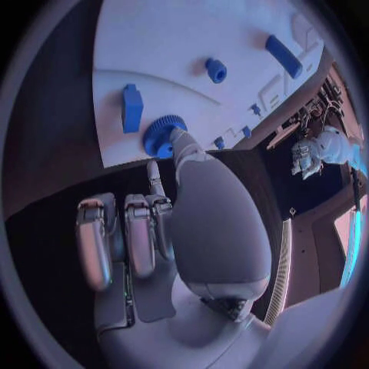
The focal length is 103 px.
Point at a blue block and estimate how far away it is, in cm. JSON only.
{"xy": [132, 108], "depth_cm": 5.7}
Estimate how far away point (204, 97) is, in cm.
10.7
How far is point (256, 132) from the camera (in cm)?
33.4
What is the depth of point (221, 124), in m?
0.18
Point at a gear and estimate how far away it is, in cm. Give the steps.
Position in the image: (159, 134)
Endpoints: (151, 155), (175, 115)
Apparent size = sqrt((175 - 151)**2 + (155 - 115)**2) = 47 px
True size ~ 5.3 cm
Distance = focal length * true size / apparent size = 103 * 5.3 / 47 = 11.6 cm
